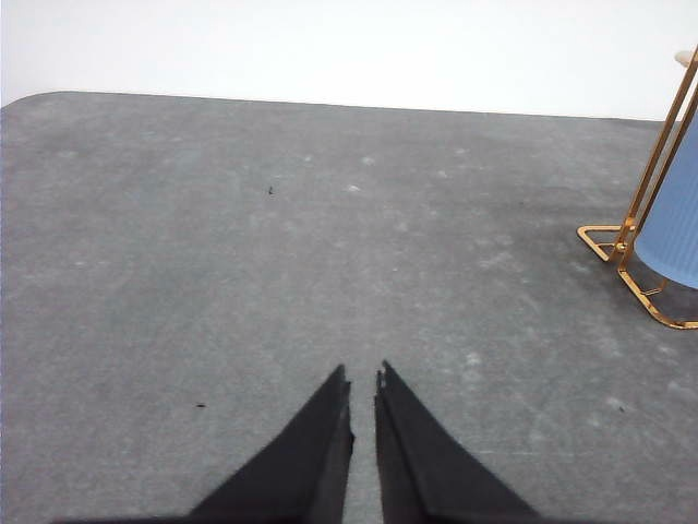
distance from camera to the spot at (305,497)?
approx. 7.2 centimeters
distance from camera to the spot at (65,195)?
approx. 42.7 centimeters
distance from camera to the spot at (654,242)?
approx. 31.7 centimeters
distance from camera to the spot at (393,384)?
approx. 11.4 centimeters
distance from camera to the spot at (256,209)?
approx. 42.8 centimeters
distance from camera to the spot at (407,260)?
approx. 37.5 centimeters
